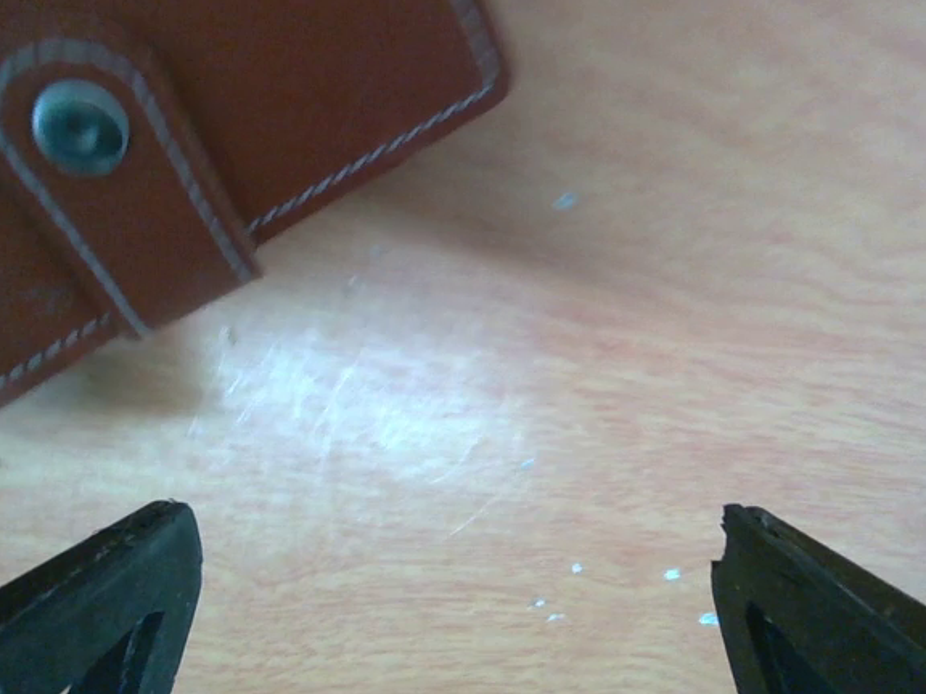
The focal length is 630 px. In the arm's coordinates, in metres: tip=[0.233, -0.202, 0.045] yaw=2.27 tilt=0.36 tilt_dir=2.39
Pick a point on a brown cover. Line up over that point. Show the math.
Brown cover: at (275, 68)
Spot straight below the gripper: (391, 411)
Gap right in the image ~ -0.019 m
Gap up in the image ~ 0.067 m
Image right, in the arm's axes = (cos(yaw), sin(yaw)) = (cos(2.27), sin(2.27)) = (-0.644, 0.765)
Image up, in the arm's axes = (-sin(yaw), cos(yaw)) = (-0.765, -0.644)
Move = gap right * image right + gap up * image up = -0.019 * (-0.644, 0.765) + 0.067 * (-0.765, -0.644) = (-0.039, -0.058) m
New position = tip + move = (0.233, -0.202) + (-0.039, -0.058) = (0.194, -0.260) m
Length of the move = sqrt((-0.039)**2 + (-0.058)**2) = 0.070 m
Lined up already (within 0.02 m)? 0.070 >= 0.02, so no
